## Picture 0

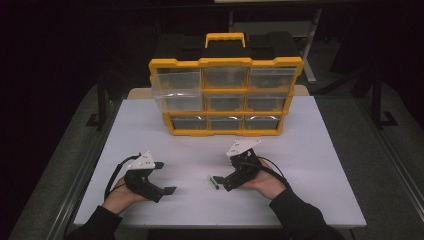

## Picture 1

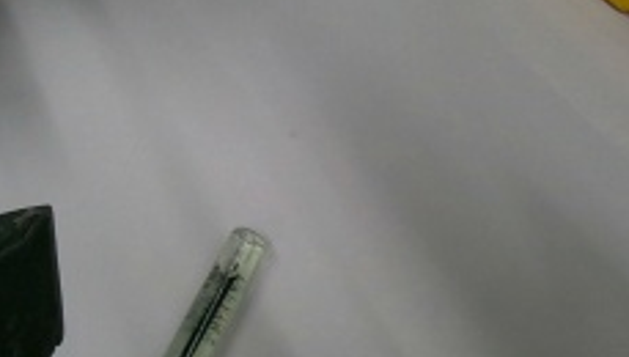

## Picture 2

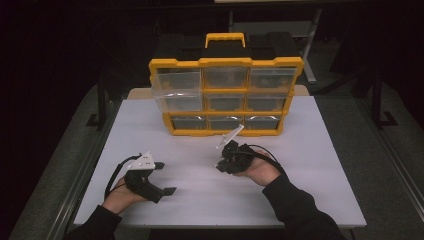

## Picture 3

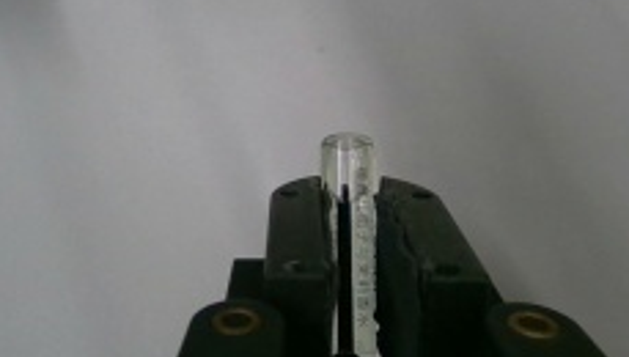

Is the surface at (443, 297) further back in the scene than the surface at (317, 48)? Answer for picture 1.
No.
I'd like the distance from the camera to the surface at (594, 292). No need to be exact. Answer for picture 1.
The z-distance from the camera to the surface at (594, 292) is 16 centimetres.
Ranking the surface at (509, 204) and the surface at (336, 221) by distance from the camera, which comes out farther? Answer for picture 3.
Depth comparison of the surface at (509, 204) and the surface at (336, 221): the farther is the surface at (509, 204).
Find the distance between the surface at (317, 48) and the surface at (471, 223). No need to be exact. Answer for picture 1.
Between the surface at (317, 48) and the surface at (471, 223), the distance is 8 centimetres.
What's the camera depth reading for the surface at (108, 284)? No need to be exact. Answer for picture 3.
Relative to the camera, the surface at (108, 284) sits at a depth of 16 centimetres.
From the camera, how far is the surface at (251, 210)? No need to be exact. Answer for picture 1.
Along the camera's viewing axis, the surface at (251, 210) is 18 centimetres out.
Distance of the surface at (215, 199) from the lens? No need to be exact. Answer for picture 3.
The range from the camera to the surface at (215, 199) is 17 centimetres.
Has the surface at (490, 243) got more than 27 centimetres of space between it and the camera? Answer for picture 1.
No.
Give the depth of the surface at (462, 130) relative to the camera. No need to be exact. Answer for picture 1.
The surface at (462, 130) sits 19 centimetres from the camera.
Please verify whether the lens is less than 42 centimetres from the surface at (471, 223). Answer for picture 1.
Yes.
